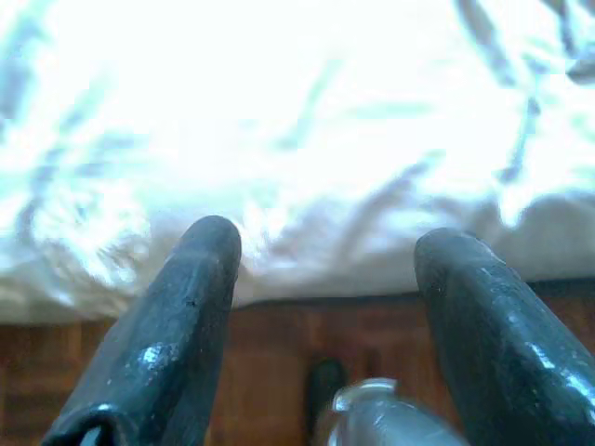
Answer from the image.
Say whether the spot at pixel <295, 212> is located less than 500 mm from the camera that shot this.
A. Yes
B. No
A
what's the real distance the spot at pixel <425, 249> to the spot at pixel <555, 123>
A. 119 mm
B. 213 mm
B
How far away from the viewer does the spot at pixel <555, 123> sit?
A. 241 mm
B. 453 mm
A
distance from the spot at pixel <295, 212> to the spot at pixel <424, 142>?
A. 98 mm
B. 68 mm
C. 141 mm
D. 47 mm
A
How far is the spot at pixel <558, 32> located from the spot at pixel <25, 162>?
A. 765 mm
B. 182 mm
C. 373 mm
C
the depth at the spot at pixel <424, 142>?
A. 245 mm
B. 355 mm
A
